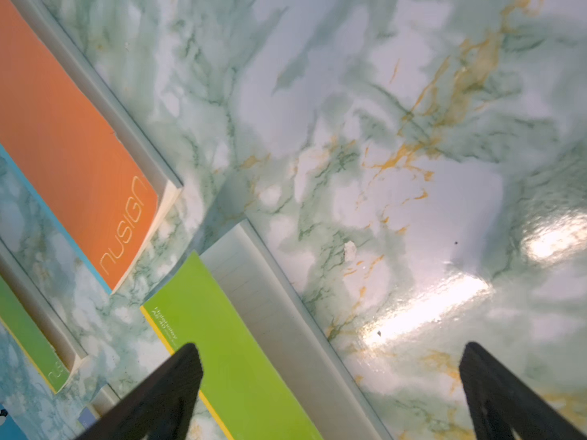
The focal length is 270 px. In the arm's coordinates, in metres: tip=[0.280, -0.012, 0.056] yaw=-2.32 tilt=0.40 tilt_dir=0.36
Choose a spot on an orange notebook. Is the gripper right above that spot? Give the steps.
Orange notebook: at (56, 148)
Where the gripper would land: (355, 283)
Gap right in the image ≈ -0.224 m
Gap up in the image ≈ 0.056 m
Image right, in the arm's axes = (cos(yaw), sin(yaw)) = (cos(-2.32), sin(-2.32)) = (-0.681, -0.732)
Image up, in the arm's axes = (-sin(yaw), cos(yaw)) = (0.732, -0.681)
Move = gap right × image right + gap up × image up = -0.224 × (-0.681, -0.732) + 0.056 × (0.732, -0.681) = (0.194, 0.126) m
New position = tip + move = (0.280, -0.012) + (0.194, 0.126) = (0.474, 0.114) m
Length of the move = √(0.194² + 0.126²) = 0.231 m
Lined up (within 0.02 m)? 0.231 ≥ 0.02, so no
